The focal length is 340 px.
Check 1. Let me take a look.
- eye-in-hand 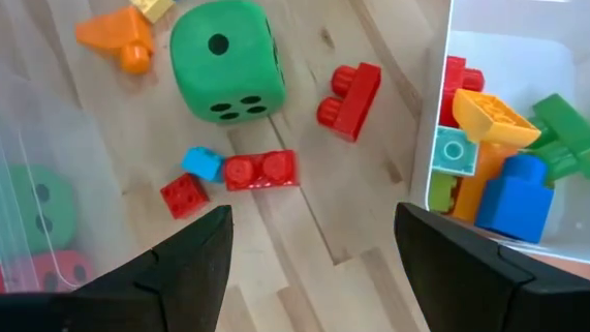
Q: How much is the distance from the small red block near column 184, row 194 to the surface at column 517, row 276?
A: Approximately 28.0 cm.
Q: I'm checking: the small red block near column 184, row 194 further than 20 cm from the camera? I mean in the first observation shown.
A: yes
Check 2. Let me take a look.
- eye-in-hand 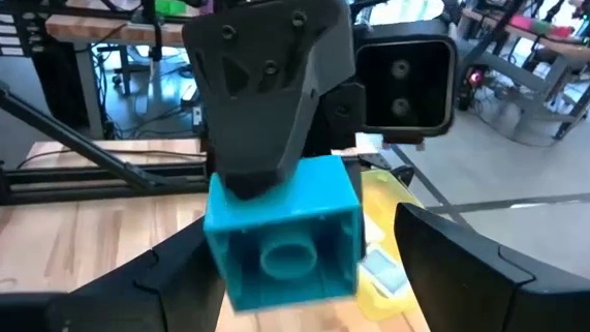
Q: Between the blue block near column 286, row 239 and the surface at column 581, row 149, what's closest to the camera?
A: The blue block near column 286, row 239, by the look of it.
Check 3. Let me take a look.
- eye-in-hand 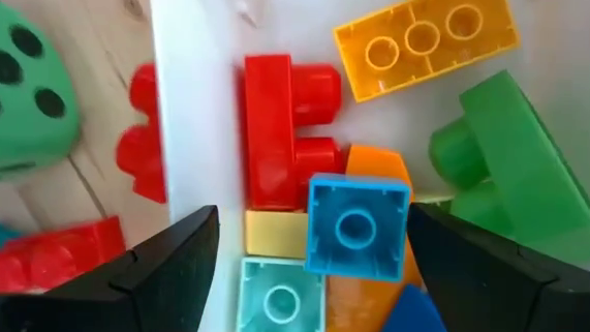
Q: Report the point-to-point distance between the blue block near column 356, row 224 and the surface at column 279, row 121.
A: They're about 5.1 cm apart.
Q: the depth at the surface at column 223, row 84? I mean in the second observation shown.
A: Around 10.0 cm.
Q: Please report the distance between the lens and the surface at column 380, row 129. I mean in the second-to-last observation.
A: I'd estimate 16.9 cm.
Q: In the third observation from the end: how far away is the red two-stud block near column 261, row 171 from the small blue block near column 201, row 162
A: approx 5.3 cm
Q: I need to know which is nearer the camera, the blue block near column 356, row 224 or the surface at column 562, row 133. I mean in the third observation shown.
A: The blue block near column 356, row 224, I think.
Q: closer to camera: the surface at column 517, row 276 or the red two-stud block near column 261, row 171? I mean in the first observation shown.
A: The nearer one is the surface at column 517, row 276.
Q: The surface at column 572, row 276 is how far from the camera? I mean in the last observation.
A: Estimated at 6.2 cm.
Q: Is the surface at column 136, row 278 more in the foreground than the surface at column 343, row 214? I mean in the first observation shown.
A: yes
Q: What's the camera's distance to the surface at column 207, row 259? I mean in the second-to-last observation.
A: Depth: 8.0 cm.
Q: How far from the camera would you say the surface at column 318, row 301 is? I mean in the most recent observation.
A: The depth is 12.2 cm.
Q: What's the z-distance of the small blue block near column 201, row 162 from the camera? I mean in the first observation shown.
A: Approximately 29.2 cm.
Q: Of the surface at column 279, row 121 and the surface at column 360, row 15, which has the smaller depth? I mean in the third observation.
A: Should be the surface at column 279, row 121.
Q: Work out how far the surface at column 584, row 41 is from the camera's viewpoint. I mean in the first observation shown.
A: 29.3 cm from the camera.
